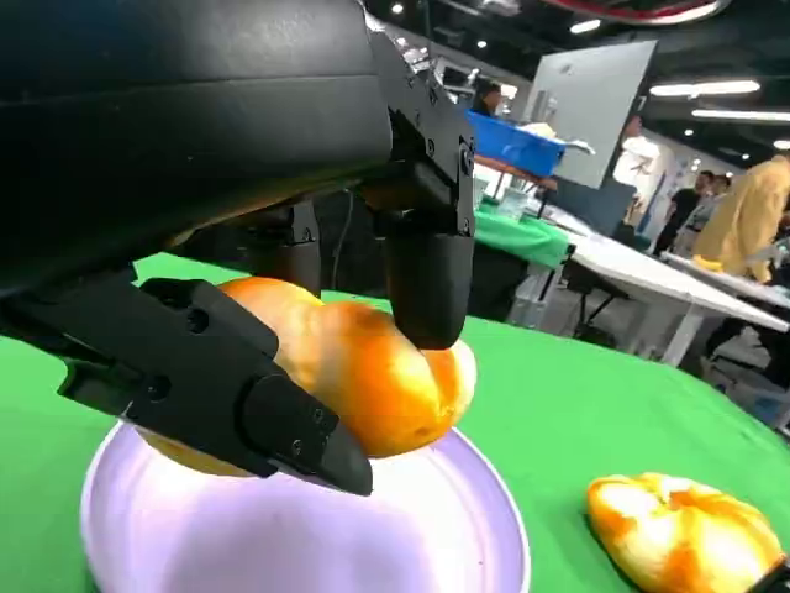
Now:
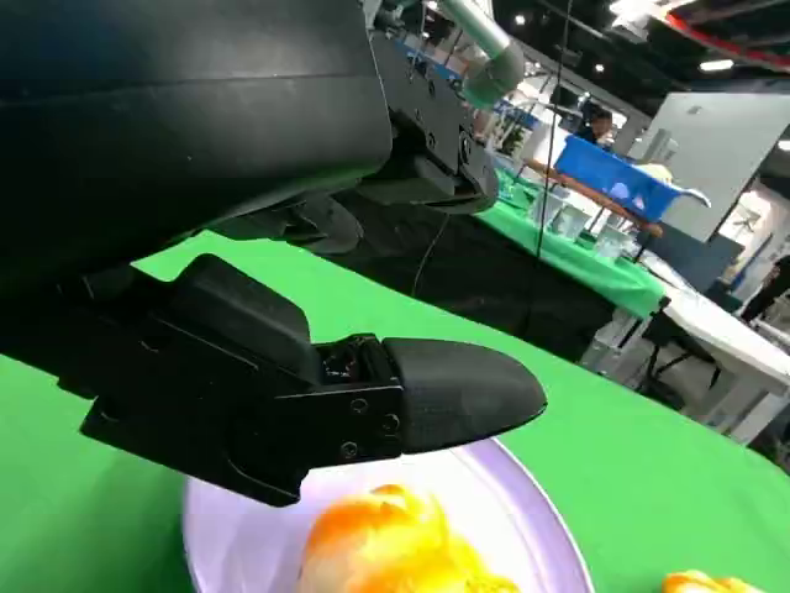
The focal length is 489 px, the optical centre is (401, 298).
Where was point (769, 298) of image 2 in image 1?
[673, 231]
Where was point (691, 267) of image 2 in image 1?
[593, 214]
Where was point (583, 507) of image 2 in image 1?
[508, 443]
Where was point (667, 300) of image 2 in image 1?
[572, 247]
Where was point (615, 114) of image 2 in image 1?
[504, 86]
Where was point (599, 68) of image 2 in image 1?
[481, 44]
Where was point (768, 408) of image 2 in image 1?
[688, 329]
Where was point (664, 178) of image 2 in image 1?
[548, 134]
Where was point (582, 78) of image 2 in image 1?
[467, 56]
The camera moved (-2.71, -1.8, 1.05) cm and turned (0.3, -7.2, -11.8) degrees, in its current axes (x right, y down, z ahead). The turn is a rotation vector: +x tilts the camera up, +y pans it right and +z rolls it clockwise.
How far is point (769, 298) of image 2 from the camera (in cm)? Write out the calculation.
Match in image 1: (673, 231)
Lens distortion: small
With the camera's turn undone = (673, 231) rotated by (-0.3, 7.2, 11.8) degrees = (768, 297)
Parallax in x = 768 - 769 = -1 px, too small to triangulate
Depth by eye ≈ 421.2 cm
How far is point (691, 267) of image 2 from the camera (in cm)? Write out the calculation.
Match in image 1: (593, 214)
Lens distortion: small
With the camera's turn undone = (593, 214) rotated by (-0.3, 7.2, 11.8) degrees = (682, 262)
Parallax in x = 682 - 691 = -9 px, too small to triangulate
Depth by eye ≈ 162.8 cm
